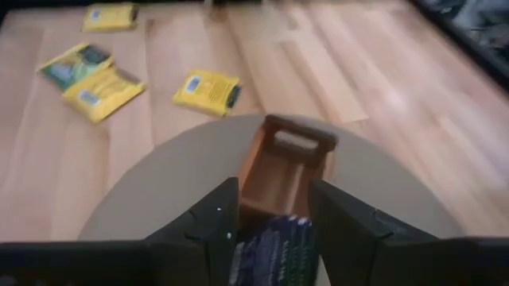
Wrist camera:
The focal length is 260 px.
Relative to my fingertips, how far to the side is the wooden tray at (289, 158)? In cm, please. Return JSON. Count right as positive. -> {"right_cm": 2.8}
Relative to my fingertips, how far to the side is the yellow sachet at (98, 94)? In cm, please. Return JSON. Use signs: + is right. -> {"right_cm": -19.7}
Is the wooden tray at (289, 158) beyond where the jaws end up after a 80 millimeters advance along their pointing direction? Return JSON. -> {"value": true}
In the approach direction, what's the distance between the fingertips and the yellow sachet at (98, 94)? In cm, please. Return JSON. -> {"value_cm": 21.5}
